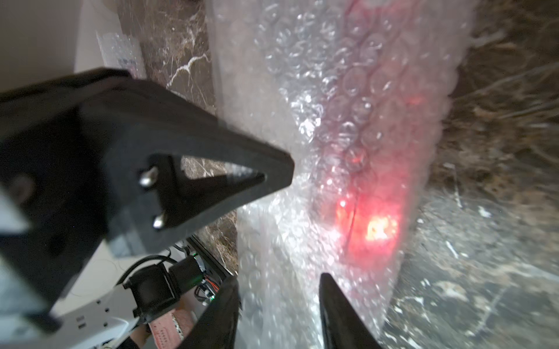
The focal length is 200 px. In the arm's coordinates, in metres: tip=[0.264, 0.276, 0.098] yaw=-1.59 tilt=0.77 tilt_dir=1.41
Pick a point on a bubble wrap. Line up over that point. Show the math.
Bubble wrap: pixel (336, 76)
Going straight down, the gripper lands at: (357, 213)
Offset right in the picture ≈ -0.024 m
Offset up in the picture ≈ 0.092 m
Picture right, in the arm's axes = (cos(yaw), sin(yaw)) = (cos(-1.59), sin(-1.59)) = (-0.019, -1.000)
Picture up, in the arm's axes = (-sin(yaw), cos(yaw)) = (1.000, -0.019)
Move = offset right * picture right + offset up * picture up = -0.024 * (-0.019, -1.000) + 0.092 * (1.000, -0.019) = (0.092, 0.022) m
New position = tip + move = (0.264, 0.276) + (0.092, 0.022) = (0.356, 0.298) m
Length of the move = sqrt(0.092^2 + 0.022^2) = 0.095 m
Lined up before moving (within 0.02 m)? 0.095 >= 0.02, so no
